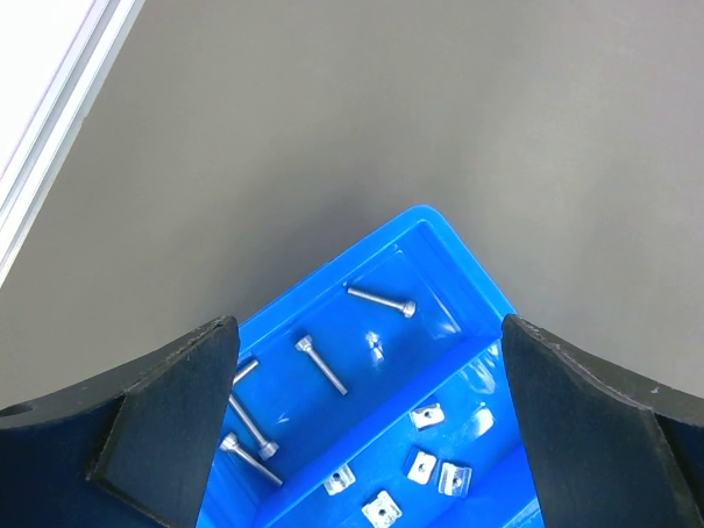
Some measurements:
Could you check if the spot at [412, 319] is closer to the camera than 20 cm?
No
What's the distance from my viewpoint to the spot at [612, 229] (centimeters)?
34.4 cm
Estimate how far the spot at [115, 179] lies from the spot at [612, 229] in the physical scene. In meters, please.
0.372 m
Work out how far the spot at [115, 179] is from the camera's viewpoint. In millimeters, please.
327 mm
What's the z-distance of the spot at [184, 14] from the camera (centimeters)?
35.0 cm
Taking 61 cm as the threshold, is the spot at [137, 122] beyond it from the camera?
No
